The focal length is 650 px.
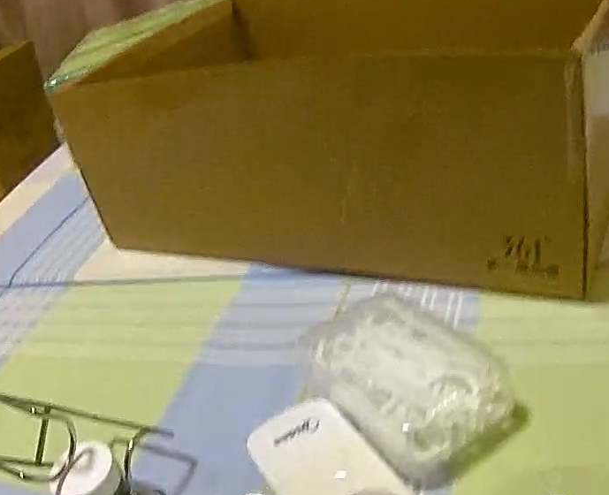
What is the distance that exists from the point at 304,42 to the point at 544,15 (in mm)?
204

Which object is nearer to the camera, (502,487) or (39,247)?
(502,487)

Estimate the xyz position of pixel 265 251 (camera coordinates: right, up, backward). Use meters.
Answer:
(-0.024, -0.002, -0.400)

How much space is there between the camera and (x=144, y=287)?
427mm

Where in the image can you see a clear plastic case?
(417,386)

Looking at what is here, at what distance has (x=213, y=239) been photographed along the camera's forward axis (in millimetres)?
419

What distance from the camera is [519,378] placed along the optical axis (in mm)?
276

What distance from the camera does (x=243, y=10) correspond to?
557mm

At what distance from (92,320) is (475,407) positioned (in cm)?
26.4

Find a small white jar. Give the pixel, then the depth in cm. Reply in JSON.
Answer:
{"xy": [99, 488], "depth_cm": 24.1}

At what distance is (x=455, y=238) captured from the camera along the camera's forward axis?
0.323 meters

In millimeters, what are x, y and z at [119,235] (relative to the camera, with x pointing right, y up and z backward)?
(-135, 11, -470)

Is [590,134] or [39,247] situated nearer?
[590,134]

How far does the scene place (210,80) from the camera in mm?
341

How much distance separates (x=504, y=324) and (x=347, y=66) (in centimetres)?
14.4

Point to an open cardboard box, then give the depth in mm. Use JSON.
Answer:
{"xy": [346, 156], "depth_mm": 327}

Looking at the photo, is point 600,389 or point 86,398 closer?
point 600,389

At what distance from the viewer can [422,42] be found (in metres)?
0.493

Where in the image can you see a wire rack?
[72,435]

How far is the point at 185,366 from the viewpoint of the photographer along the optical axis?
34.5 cm

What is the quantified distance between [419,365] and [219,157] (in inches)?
6.86
